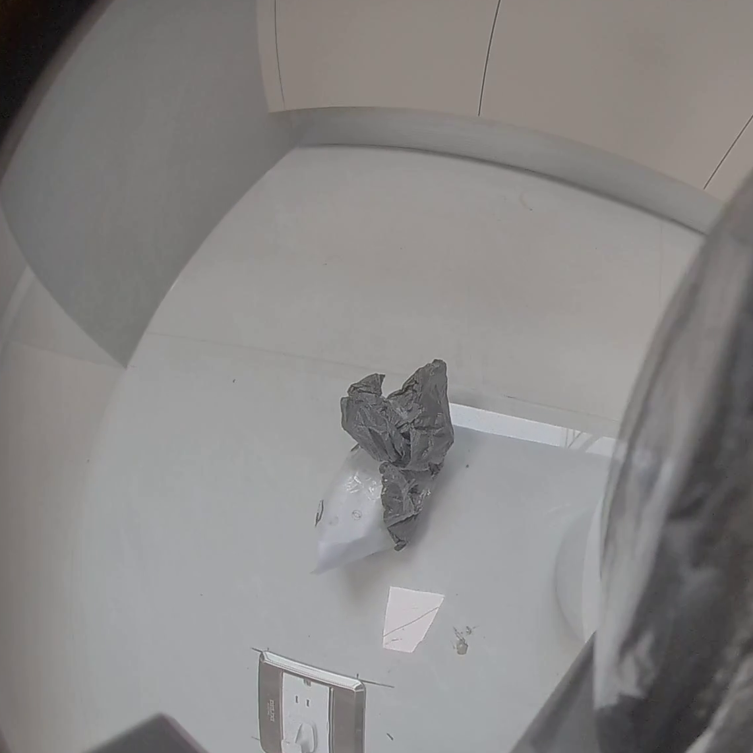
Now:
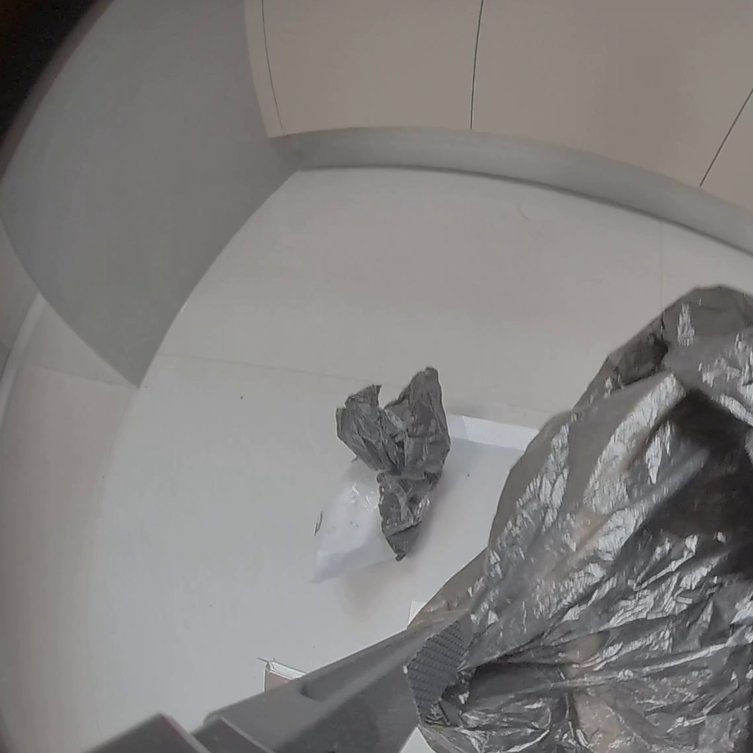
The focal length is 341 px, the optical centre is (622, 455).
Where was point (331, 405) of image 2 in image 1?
[334, 394]
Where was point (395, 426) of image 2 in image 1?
[401, 417]
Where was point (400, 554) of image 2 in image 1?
[400, 544]
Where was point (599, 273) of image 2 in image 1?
[600, 268]
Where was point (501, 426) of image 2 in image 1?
[501, 417]
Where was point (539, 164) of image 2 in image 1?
[544, 155]
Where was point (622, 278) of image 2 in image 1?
[621, 275]
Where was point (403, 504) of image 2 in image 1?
[405, 494]
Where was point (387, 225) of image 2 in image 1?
[387, 208]
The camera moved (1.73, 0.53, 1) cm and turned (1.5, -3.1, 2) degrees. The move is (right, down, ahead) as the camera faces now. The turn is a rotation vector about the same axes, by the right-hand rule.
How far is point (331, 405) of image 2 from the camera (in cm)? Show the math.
Same point in image 1: (334, 394)
Lens distortion: too large to triangulate
Depth ≈ 30.8 cm
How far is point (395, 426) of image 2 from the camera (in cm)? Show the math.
Same point in image 1: (401, 417)
Lens distortion: too large to triangulate
Depth ≈ 23.2 cm
